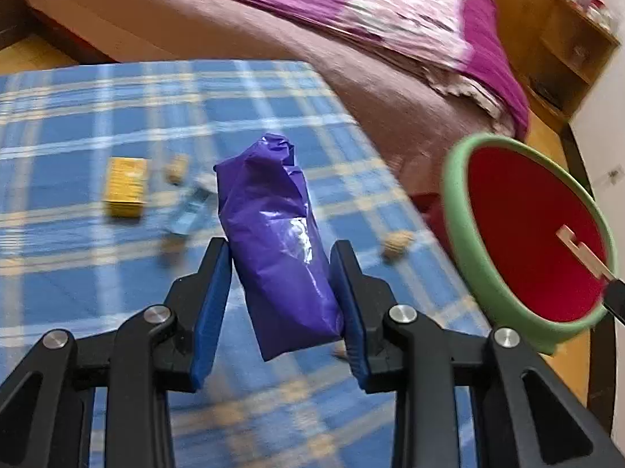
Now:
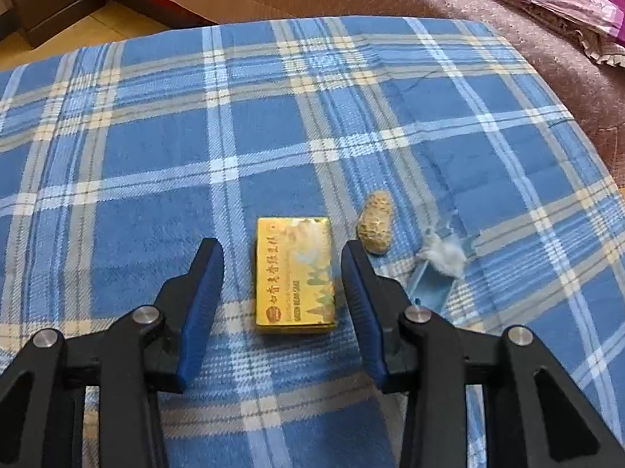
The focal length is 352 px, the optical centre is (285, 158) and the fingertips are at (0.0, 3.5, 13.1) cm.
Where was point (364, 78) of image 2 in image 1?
[192, 98]
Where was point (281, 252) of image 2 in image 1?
[118, 171]
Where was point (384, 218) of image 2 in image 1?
[182, 165]
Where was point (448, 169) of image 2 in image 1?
[232, 146]
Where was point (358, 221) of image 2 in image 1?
[167, 167]
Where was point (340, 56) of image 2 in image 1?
[181, 85]
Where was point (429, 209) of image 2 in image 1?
[209, 163]
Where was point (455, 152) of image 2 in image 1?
[240, 138]
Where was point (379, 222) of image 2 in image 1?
[178, 167]
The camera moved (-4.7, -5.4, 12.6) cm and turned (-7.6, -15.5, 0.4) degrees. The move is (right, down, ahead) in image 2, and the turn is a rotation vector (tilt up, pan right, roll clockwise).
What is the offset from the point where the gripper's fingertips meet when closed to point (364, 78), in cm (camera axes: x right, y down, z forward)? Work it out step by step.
Match in image 1: (192, 98)
Lens distortion: too large to triangulate
Estimated depth ≈ 20.1 cm
Right of the camera ≈ 4.7 cm
Down from the camera ≈ -4.7 cm
Offset = (right, down, depth) - fingertips = (4.7, -4.7, 20.1) - (0.0, 3.5, 13.1) = (4.7, -8.2, 7.0) cm
Would the fingertips close on that exact spot? no
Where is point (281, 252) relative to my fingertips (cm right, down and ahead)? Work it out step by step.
Match in image 1: (118, 171)
Lens distortion: large, but it mostly cancels out here
Corrected for the turn = (118, 171) rotated by (7.6, 15.5, -0.4) degrees = (223, 126)
Disparity in y = 126 - 252 = -126 px
Pixels from centre = 126 - 158 = -32 px
Depth = (focal length · move down - pixels from centre · move ahead) / disparity = (352 · (-5.4) - (-32) · 12.6) / (-126) = (-1900.8 - (-403.2)) / (-126) = -1497.6 / (-126) = 11.9 cm
Right of the camera = (x - centre x) · depth / focal length = (281 - 285) · 11.9 / 352 = -0.1 cm
Down from the camera = (y - centre y) · depth / focal length = (252 - 158) · 11.9 / 352 = 3.2 cm
Offset = (right, down, depth) - fingertips = (-0.1, 3.2, 11.9) - (0.0, 3.5, 13.1) = (-0.1, -0.3, -1.2) cm
Would the fingertips close on that exact spot? yes
